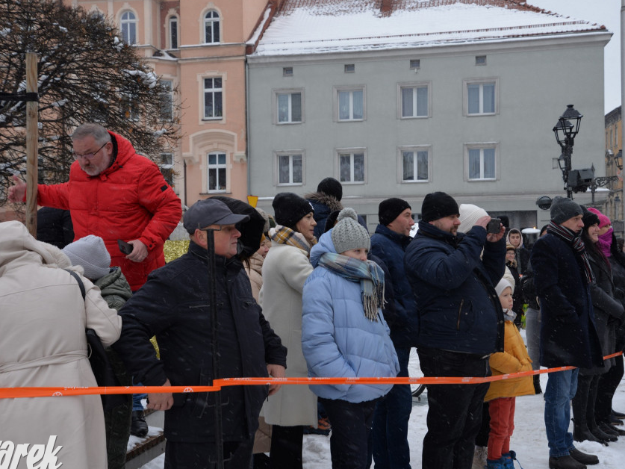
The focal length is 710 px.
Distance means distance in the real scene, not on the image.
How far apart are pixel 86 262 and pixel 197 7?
1263 inches

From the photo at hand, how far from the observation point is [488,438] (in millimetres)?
5427

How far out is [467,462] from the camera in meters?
5.08

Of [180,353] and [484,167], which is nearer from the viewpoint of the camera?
[180,353]

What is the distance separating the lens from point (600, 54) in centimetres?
3003

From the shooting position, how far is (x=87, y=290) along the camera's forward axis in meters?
3.46

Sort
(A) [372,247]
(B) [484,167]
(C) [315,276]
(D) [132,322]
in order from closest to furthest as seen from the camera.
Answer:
(D) [132,322]
(C) [315,276]
(A) [372,247]
(B) [484,167]

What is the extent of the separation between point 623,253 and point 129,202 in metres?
5.06

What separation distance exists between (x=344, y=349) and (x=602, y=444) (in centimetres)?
349

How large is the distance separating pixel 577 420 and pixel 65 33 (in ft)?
48.6

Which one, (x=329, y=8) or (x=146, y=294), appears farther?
(x=329, y=8)

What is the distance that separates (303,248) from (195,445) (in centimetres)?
180

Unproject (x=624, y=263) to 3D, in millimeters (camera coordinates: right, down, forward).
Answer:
(3184, 293, 7243)

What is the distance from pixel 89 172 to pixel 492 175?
92.7 ft

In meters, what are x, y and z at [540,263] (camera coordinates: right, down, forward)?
(1.87, 0.23, 5.81)

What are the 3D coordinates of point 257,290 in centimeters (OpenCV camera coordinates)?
(-45, 46, 592)

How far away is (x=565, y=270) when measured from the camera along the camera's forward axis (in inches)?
228

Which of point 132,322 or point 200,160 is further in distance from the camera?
point 200,160

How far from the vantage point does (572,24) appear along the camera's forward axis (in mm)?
30543

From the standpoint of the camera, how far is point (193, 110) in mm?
33742

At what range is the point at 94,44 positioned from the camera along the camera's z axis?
17676 mm

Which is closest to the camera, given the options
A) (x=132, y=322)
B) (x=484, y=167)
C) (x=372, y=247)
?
(x=132, y=322)

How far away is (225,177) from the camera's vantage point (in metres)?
33.9
